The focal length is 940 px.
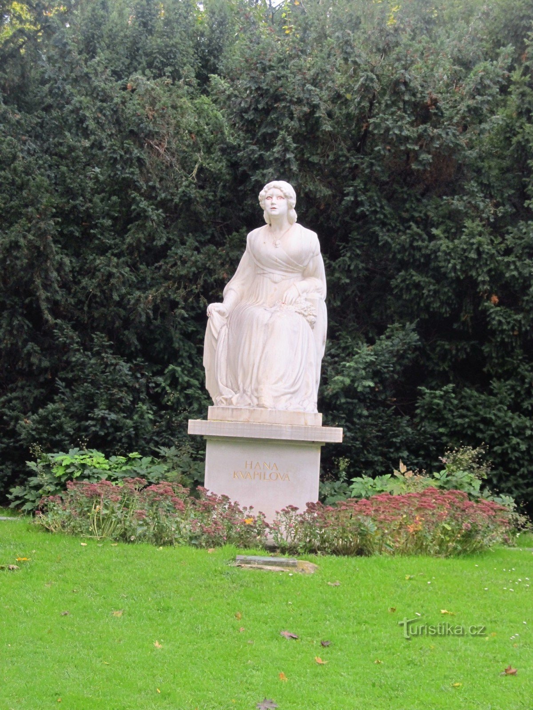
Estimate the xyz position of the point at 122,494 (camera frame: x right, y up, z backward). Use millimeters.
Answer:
(-1069, -1036, -6969)

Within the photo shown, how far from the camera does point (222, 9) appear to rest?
622 inches

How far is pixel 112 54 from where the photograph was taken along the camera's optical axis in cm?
1466

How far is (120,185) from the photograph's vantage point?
12477mm

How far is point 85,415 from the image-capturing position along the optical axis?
11.3 meters

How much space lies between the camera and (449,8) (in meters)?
14.9

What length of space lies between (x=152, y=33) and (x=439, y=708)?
1353cm

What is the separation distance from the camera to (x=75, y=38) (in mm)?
14055

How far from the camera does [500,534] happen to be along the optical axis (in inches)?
290

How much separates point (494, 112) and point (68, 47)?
19.0 ft

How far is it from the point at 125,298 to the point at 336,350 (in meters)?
2.77

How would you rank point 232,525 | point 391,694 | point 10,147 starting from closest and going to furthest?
point 391,694 < point 232,525 < point 10,147

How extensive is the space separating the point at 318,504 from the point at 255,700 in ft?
9.36

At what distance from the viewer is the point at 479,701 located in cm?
413

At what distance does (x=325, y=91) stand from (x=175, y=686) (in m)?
9.29

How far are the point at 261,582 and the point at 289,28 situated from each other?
10.8 meters

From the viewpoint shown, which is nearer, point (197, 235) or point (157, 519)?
point (157, 519)

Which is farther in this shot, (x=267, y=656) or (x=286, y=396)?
(x=286, y=396)

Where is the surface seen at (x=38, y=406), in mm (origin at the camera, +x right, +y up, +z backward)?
(-2900, -652, -11906)

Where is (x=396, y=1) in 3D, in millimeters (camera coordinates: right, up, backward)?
(2262, 6132, -16250)

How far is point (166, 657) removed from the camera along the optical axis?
4535 millimetres

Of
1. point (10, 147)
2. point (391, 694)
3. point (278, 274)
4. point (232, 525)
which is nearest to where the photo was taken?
point (391, 694)

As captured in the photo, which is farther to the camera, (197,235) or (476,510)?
(197,235)
